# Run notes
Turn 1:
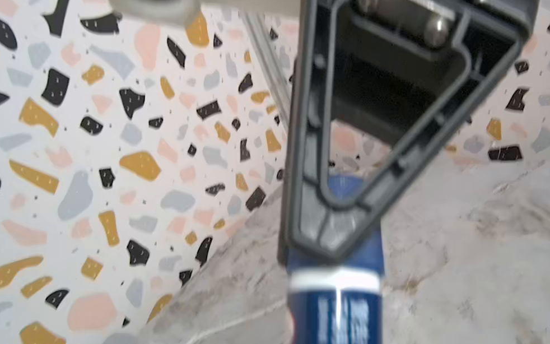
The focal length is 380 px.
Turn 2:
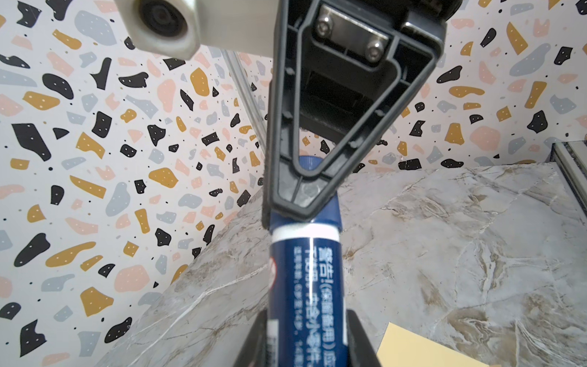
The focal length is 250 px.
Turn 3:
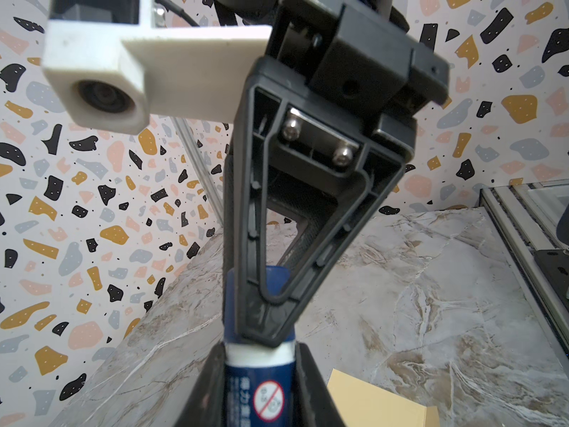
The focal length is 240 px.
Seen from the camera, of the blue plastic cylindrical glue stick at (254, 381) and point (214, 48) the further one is point (214, 48).
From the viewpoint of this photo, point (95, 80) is 3.3 inches away.
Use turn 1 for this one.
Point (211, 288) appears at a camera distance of 23.8 inches.
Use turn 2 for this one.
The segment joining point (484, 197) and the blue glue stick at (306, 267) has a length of 19.8 inches.
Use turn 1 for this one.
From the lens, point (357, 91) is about 5.3 inches away.
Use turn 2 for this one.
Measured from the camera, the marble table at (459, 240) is 15.0 inches away.
